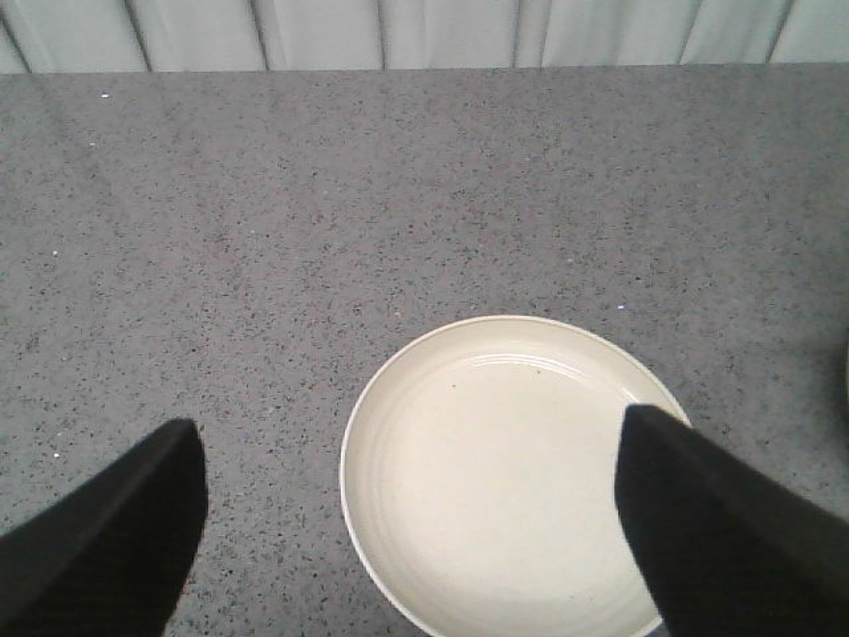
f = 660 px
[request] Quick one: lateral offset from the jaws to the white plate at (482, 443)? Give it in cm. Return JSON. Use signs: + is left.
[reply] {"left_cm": -4.6}
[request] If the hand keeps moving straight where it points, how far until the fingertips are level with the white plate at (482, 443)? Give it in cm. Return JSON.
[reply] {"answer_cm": 22.2}
